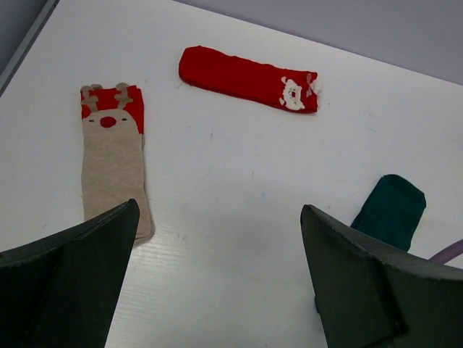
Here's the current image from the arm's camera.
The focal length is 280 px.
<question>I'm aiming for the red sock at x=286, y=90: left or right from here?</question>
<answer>Going by the photo, right.</answer>
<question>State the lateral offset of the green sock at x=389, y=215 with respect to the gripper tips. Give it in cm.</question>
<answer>It comes to 25.0cm right.</answer>
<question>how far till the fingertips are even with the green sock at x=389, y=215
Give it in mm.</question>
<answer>151mm ahead.</answer>
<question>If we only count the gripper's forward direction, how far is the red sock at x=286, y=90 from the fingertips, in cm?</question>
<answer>About 33.8cm along the axis.</answer>
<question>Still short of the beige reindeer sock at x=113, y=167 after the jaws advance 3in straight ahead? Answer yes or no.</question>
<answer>yes</answer>
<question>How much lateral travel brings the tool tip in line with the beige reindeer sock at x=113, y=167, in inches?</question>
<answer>5.9in left or so.</answer>
